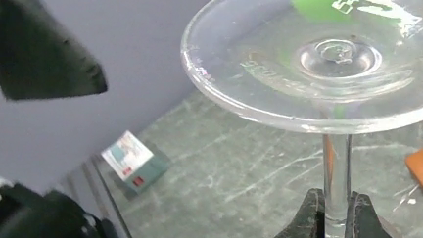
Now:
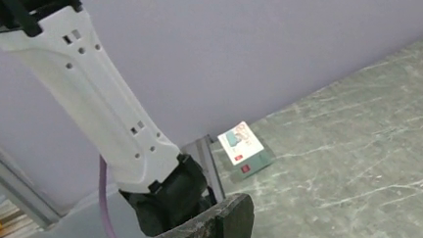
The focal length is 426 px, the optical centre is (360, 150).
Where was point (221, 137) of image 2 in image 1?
[106, 154]
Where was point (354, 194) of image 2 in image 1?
[258, 178]
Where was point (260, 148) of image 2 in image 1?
[150, 155]
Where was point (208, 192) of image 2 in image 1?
[94, 220]
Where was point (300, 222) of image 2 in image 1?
[205, 223]
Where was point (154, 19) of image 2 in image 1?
out of view
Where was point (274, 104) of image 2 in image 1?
[162, 106]
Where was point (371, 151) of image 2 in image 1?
[270, 130]
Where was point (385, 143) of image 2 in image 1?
hidden
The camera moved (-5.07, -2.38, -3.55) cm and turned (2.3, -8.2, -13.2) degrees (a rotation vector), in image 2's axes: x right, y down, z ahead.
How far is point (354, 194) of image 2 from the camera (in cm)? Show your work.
In image 1: (258, 178)
Lens distortion: small
With the camera's turn undone = (258, 178) rotated by (-2.3, 8.2, 13.2) degrees = (315, 178)
Shift in x = 315 - 354 = -39 px
Pixels from centre = 315 - 360 = -45 px
Depth = (focal length * move right - pixels from centre * move ahead) / shift = (426 * (-5.07) - (-45) * (-3.55)) / (-39) = (-2159.82 - 159.75) / (-39) = -2319.57 / (-39) = 59.5 cm
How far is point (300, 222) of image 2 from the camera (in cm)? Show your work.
In image 1: (205, 223)
Lens distortion: small
With the camera's turn undone = (205, 223) rotated by (-2.3, 8.2, 13.2) degrees = (256, 208)
Shift in x = 256 - 300 = -44 px
Pixels from centre = 256 - 360 = -104 px
Depth = (focal length * move right - pixels from centre * move ahead) / shift = (426 * (-5.07) - (-104) * (-3.55)) / (-44) = (-2159.82 - 369.2) / (-44) = -2529.02 / (-44) = 57.5 cm
